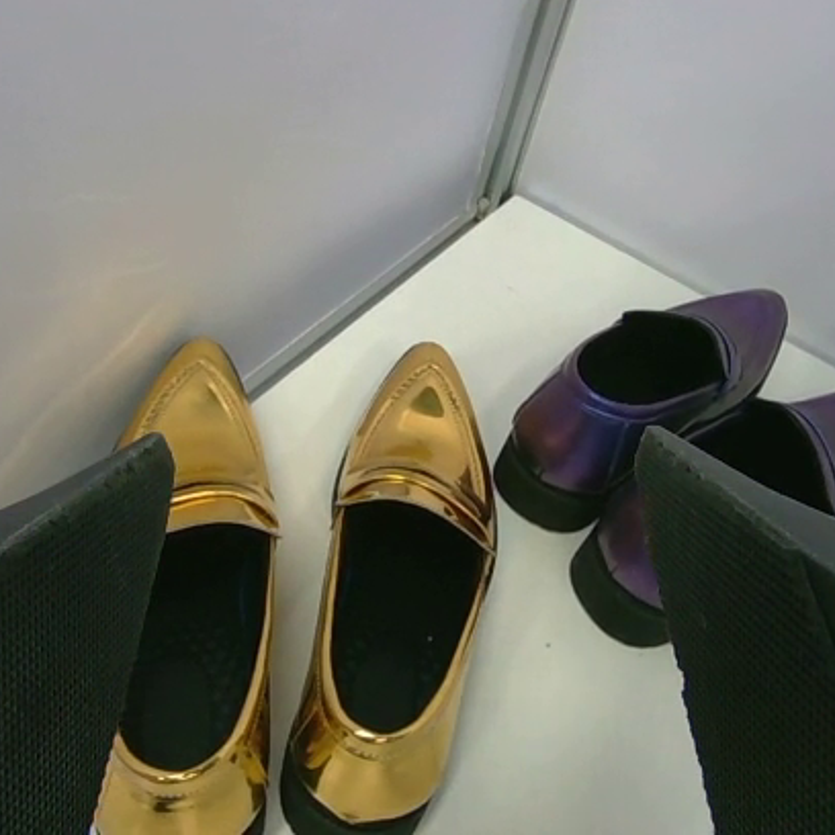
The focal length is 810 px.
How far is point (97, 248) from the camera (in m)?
0.396
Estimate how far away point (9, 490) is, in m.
0.433
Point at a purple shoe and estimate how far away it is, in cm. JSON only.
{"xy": [674, 369], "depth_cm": 50.3}
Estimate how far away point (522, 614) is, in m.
0.451
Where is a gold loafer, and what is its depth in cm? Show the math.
Pixel: (410, 559)
Opposite edges: (325, 581), (479, 610)
Size in pixels = √((479 − 325)² + (610 − 581)²) = 157 px
True size ≈ 7.1 cm
Depth = focal length × true size ÷ size in pixels = 810 × 7.1 ÷ 157 = 36.6 cm
